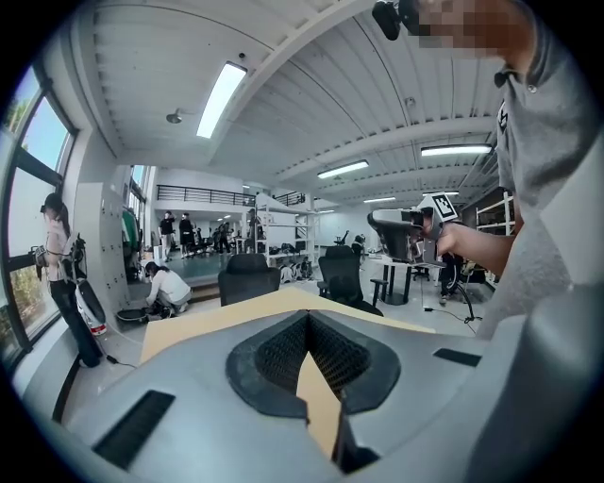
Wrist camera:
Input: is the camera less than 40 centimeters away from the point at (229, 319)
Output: no
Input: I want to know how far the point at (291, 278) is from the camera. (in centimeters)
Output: 351.1 centimeters
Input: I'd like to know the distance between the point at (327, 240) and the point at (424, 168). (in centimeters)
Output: 408.5 centimeters
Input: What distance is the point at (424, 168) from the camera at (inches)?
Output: 113.9 inches
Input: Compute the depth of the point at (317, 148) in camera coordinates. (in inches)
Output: 103.4 inches
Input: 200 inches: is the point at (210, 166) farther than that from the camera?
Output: no
